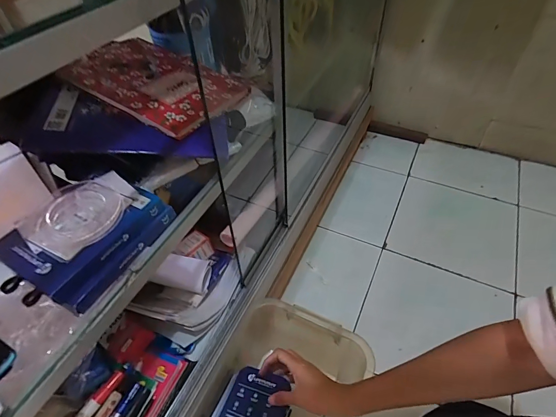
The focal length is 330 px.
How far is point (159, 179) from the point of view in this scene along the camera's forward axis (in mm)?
404

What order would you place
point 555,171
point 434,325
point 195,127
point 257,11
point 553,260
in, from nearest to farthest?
point 195,127
point 257,11
point 434,325
point 553,260
point 555,171

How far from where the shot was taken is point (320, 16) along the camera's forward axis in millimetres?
624

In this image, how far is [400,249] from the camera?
33.76 inches

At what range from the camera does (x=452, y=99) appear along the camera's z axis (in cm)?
106.7

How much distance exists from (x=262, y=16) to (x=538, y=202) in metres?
0.930

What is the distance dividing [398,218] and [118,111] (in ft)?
2.558

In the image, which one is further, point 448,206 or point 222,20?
point 448,206

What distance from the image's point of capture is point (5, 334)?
0.455 metres

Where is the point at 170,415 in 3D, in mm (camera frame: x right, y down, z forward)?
(-150, 289, 467)

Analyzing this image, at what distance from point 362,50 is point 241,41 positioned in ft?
1.783

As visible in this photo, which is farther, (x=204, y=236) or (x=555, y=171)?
(x=555, y=171)

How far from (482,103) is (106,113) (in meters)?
1.139

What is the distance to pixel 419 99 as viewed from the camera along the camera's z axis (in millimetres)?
1089

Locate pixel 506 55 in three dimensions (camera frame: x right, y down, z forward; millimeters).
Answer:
(698, -467, 1023)

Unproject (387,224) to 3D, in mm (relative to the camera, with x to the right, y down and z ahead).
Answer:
(304, 44, 929)

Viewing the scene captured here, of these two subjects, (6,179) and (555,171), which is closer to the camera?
(6,179)

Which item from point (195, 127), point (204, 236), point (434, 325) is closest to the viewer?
point (195, 127)

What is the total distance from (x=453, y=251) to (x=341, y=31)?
1.994 ft

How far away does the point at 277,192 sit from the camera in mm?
621

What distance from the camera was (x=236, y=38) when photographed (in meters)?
0.521

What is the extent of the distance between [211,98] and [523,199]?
3.147ft

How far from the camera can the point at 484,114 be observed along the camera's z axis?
1123mm
